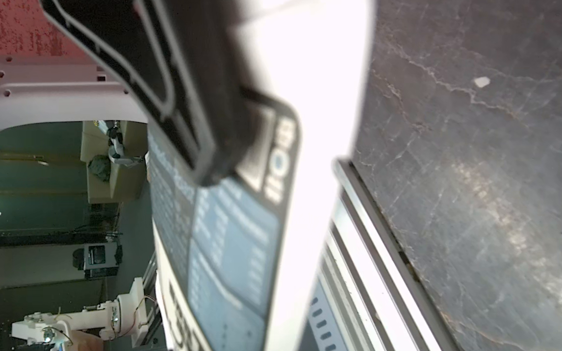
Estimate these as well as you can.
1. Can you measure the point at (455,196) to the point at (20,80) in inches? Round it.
14 inches
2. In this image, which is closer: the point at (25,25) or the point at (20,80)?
the point at (20,80)
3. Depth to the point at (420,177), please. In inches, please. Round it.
11 inches
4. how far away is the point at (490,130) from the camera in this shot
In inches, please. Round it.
10 inches
